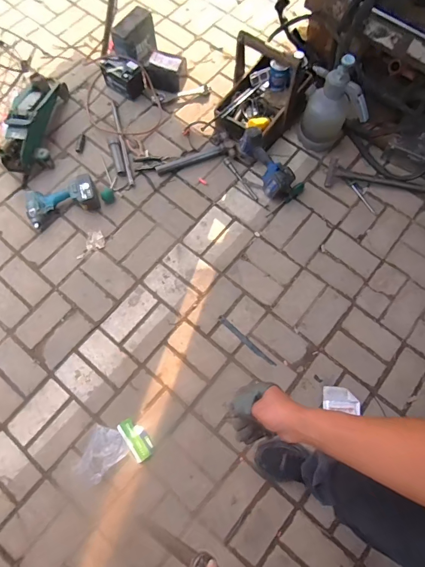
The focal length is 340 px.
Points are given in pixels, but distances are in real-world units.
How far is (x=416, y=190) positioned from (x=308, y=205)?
374mm

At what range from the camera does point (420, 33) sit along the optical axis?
1.06 metres

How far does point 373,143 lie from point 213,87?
669 millimetres

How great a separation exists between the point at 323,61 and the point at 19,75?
1.19 meters

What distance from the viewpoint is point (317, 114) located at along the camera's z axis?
1.19 metres

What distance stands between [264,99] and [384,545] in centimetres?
132.4

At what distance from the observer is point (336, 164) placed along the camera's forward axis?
123.8cm

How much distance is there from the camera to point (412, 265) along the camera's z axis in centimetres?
114.9

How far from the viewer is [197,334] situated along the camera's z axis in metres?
1.09

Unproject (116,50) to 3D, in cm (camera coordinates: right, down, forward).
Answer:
(-36.8, -89.7, 130.7)

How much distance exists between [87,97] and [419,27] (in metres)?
1.18

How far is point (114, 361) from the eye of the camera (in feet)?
3.49

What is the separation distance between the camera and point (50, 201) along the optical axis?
1.19 meters

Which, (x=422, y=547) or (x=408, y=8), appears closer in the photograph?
(x=422, y=547)

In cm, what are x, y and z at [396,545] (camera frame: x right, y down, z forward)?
(25.9, 36.9, 47.8)

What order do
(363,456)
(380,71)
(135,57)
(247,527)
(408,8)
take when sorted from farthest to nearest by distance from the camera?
(135,57) → (380,71) → (408,8) → (247,527) → (363,456)

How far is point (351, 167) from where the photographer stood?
1236mm

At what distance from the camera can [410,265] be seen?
1.15 meters

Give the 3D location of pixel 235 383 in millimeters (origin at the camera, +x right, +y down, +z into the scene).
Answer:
(71, 305, 1037)

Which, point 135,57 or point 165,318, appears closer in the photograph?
point 165,318

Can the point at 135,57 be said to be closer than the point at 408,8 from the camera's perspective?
No

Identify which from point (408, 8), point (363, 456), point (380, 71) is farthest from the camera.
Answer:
point (380, 71)

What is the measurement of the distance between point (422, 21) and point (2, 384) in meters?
1.71
